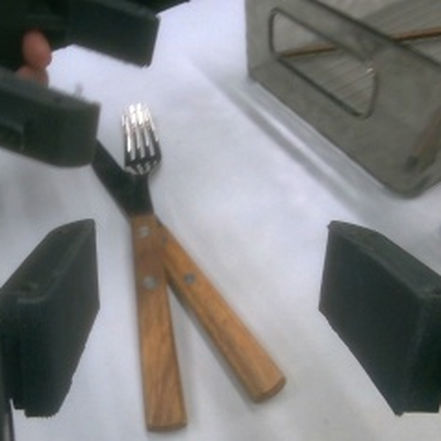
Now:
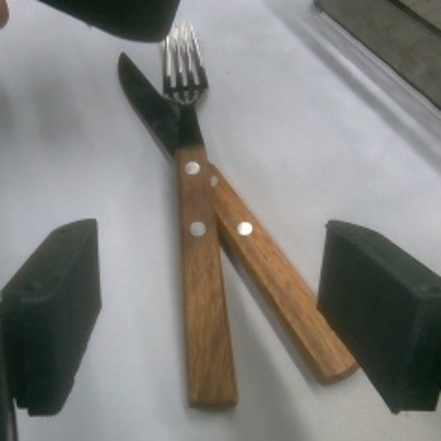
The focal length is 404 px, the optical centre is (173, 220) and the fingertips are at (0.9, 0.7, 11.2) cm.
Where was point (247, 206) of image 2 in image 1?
[192, 258]
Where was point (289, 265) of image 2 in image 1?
[226, 306]
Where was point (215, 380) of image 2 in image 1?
[166, 406]
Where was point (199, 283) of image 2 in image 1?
[151, 327]
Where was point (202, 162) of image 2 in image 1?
[152, 225]
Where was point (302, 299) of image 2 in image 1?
[236, 333]
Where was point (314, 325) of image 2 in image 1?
[245, 354]
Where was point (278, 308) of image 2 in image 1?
[217, 342]
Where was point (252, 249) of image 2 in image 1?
[196, 294]
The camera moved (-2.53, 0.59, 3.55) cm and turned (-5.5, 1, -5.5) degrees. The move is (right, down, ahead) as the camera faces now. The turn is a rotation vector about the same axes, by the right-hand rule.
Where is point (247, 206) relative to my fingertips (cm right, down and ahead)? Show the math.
In image 1: (192, 258)
Lens distortion: small
With the camera's turn undone = (192, 258) rotated by (5.5, -1, 5.5) degrees = (183, 220)
Parallax in x = 183 - 247 = -64 px
Pixels from centre = 183 - 173 = 10 px
Depth = (focal length * move right - pixels from centre * move ahead) / parallax = (404 * (-2.53) - 10 * 3.55) / (-64) = (-1022.12 - 35.5) / (-64) = -1057.62 / (-64) = 16.5 cm
Right of the camera = (x - centre x) * depth / focal length = (247 - 173) * 16.5 / 404 = 3.0 cm
Down from the camera = (y - centre y) * depth / focal length = (206 - 220) * 16.5 / 404 = -0.6 cm
From the fingertips = (right, down, depth) - fingertips = (3.0, -0.6, 16.5) - (0.9, 0.7, 11.2) = (2.1, -1.3, 5.3) cm
Is that point where the fingertips would close? no
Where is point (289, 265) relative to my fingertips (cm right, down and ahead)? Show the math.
In image 1: (226, 306)
Lens distortion: small
With the camera's turn undone = (226, 306) rotated by (5.5, -1, 5.5) degrees = (212, 270)
Parallax in x = 212 - 289 = -77 px
Pixels from centre = 212 - 173 = 39 px
Depth = (focal length * move right - pixels from centre * move ahead) / parallax = (404 * (-2.53) - 39 * 3.55) / (-77) = (-1022.12 - 138.45) / (-77) = -1160.57 / (-77) = 15.1 cm
Right of the camera = (x - centre x) * depth / focal length = (289 - 173) * 15.1 / 404 = 4.3 cm
Down from the camera = (y - centre y) * depth / focal length = (265 - 220) * 15.1 / 404 = 1.7 cm
From the fingertips = (right, down, depth) - fingertips = (4.3, 1.7, 15.1) - (0.9, 0.7, 11.2) = (3.4, 1.0, 3.9) cm
Is that point where the fingertips would close? no
